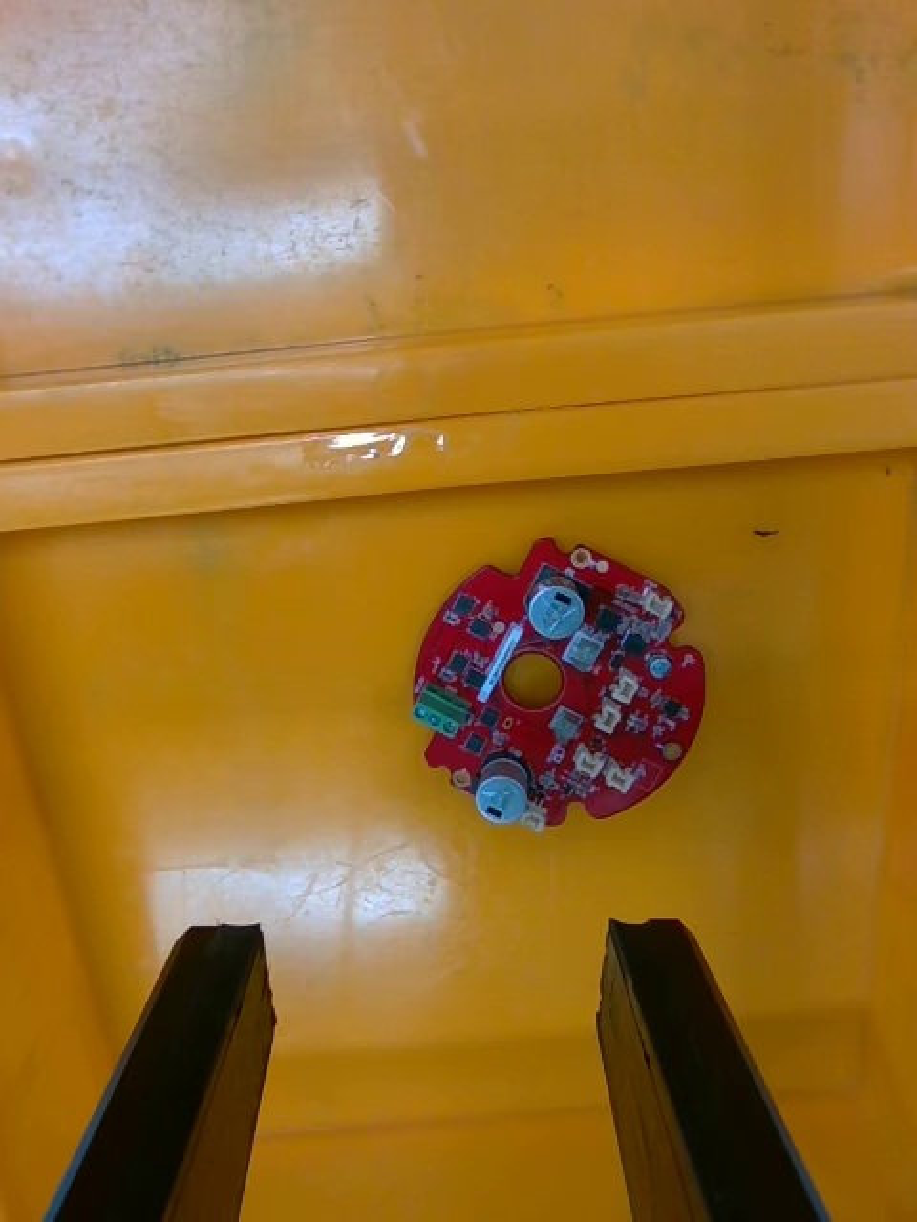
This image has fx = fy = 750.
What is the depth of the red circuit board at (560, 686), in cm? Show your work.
Physical size ~ 9.1 cm
Edges: (434, 623), (686, 749)
Size in the image = sqrt((686 - 434)**2 + (749 - 623)**2) = 282 px
Depth = focal length * physical size / size in the image = 750 * 9.1 / 282 = 24.2 cm
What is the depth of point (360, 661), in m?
0.25
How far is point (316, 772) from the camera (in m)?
0.26
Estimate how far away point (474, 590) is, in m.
0.24
